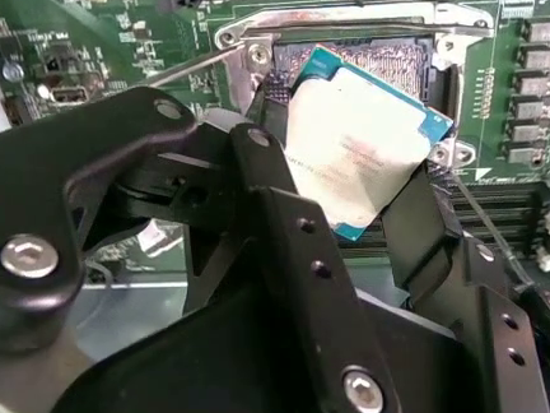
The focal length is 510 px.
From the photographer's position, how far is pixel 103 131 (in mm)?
90

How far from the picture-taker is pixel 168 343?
6.6 centimetres

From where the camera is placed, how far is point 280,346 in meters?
0.071

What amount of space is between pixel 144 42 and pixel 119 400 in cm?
16.3

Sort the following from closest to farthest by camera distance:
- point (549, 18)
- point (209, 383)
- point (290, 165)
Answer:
point (209, 383) < point (290, 165) < point (549, 18)

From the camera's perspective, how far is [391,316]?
8.7 cm

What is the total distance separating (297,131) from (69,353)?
0.300 ft

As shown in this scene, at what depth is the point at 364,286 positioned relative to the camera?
247 mm

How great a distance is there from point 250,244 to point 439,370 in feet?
0.123

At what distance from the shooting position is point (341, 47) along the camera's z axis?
18.5 centimetres

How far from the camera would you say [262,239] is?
84 mm

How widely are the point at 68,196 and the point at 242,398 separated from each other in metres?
0.038

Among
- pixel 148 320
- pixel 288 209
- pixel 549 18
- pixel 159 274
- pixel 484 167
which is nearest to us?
pixel 288 209

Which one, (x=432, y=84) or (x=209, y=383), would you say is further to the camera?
(x=432, y=84)

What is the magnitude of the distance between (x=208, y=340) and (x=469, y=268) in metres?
0.066

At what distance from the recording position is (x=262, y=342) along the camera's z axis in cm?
7.2

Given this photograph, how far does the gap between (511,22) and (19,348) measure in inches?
7.20

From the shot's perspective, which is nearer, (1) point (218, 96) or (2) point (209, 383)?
(2) point (209, 383)

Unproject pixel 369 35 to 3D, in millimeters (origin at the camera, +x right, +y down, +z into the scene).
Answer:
(35, -63, 182)

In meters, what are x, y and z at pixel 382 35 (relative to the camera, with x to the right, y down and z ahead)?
(0.040, -0.063, 0.182)

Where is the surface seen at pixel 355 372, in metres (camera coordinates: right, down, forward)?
(0.010, 0.021, 0.064)

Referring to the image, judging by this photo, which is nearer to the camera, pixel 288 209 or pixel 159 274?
pixel 288 209

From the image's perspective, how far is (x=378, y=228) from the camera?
235 millimetres
